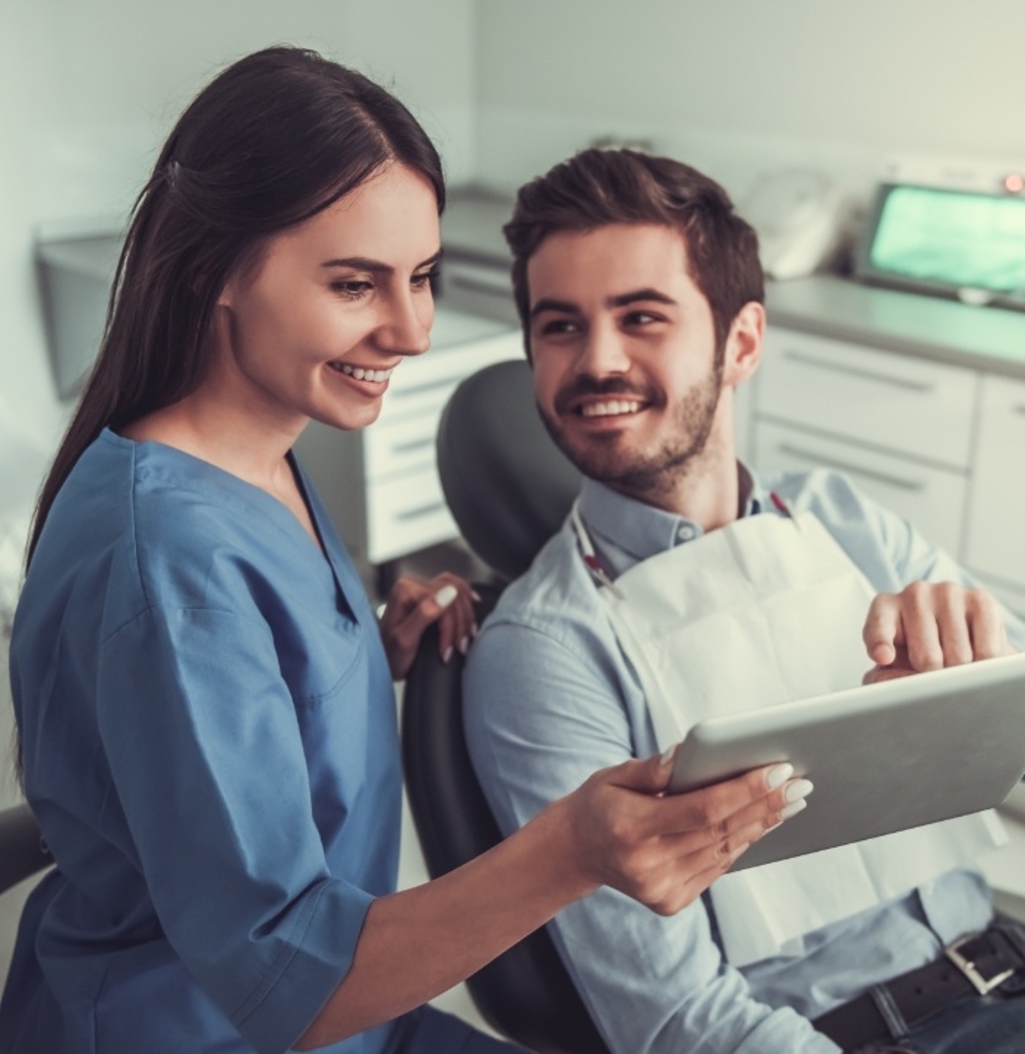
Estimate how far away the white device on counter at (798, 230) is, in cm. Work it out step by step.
Edges: (791, 167), (791, 278)
Actual size ≈ 26.7 cm
Apparent size = 278 − 167 = 111 px
Focal length ≈ 1420 px
Distance = focal length × actual size ÷ apparent size = 1420 × 26.7 ÷ 111 = 341.6 cm
